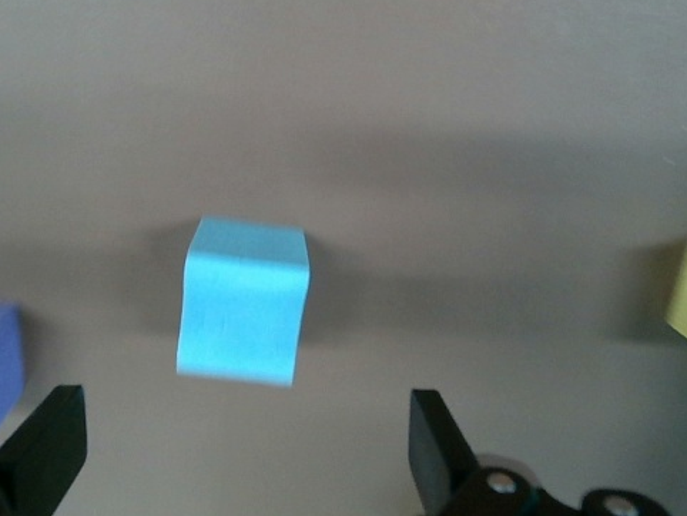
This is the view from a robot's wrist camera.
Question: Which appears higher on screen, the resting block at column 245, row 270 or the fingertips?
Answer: the resting block at column 245, row 270

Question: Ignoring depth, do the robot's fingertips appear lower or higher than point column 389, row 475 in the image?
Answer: higher

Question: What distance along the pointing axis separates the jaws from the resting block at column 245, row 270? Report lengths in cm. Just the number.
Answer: 10.3

